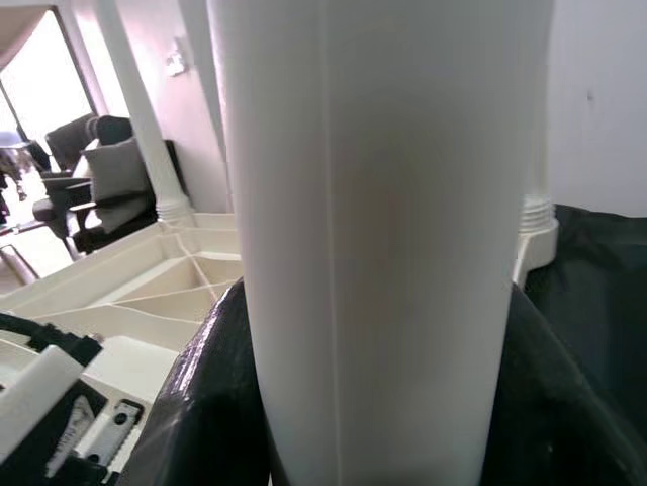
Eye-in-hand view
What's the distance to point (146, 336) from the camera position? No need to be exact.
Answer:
0.32 m
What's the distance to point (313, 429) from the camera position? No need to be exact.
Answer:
0.05 m
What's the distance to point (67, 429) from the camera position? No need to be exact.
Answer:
0.12 m
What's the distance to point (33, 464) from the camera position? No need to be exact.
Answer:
0.11 m
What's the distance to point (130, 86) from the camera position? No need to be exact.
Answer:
0.58 m
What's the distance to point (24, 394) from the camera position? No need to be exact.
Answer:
0.11 m
